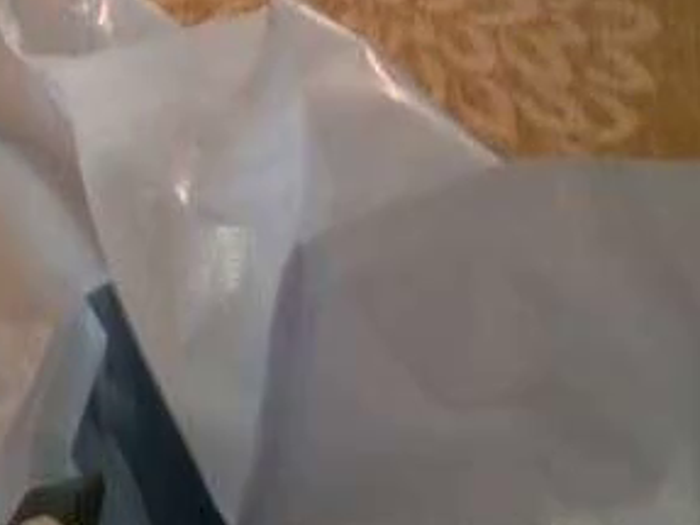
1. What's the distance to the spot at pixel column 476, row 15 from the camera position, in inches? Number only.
27.6
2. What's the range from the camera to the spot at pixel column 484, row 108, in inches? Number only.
26.0
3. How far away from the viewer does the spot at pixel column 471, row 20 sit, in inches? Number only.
27.5
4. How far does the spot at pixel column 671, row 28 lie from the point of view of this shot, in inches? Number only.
27.4
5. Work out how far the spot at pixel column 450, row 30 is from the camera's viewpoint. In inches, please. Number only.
27.3
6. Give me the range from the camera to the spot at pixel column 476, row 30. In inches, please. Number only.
27.3
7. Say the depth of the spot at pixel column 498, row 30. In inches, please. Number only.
27.4
